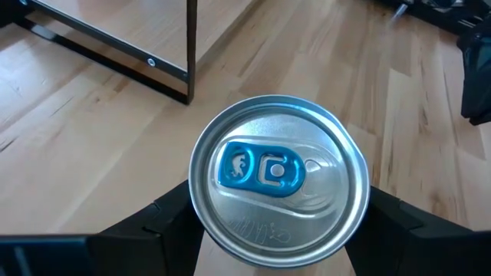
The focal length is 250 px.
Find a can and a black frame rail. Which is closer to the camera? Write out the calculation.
Can: at (280, 179), depth ≈ 7.8 cm
Black frame rail: at (182, 75), depth ≈ 21.2 cm
Depths: 7.8 < 21.2
Answer: can
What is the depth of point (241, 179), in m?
0.079
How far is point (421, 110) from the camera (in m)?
0.325
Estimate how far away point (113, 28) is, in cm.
21.7
